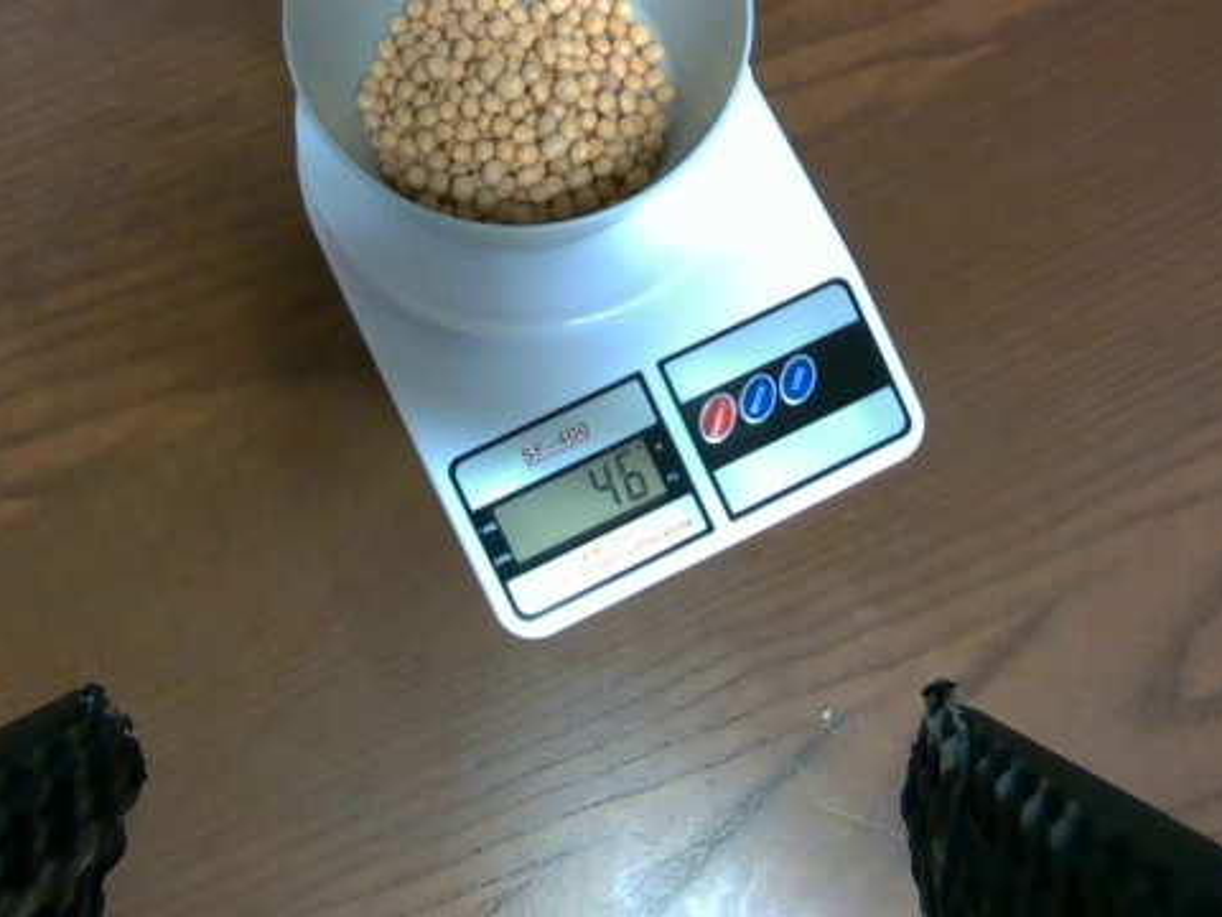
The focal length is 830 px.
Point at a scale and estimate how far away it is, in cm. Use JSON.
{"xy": [446, 383], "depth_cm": 25.7}
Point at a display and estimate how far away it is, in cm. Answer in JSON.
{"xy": [586, 482], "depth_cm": 25.8}
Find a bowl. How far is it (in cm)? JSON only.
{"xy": [518, 115], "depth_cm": 23.9}
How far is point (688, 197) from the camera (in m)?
0.254
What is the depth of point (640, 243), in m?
0.249
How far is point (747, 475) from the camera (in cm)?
26.1
